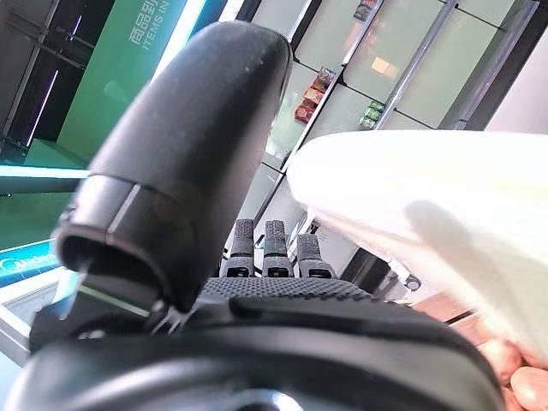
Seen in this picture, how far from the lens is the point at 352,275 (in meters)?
1.59

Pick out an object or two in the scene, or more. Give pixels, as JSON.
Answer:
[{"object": "white cabbage", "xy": [427, 206]}]
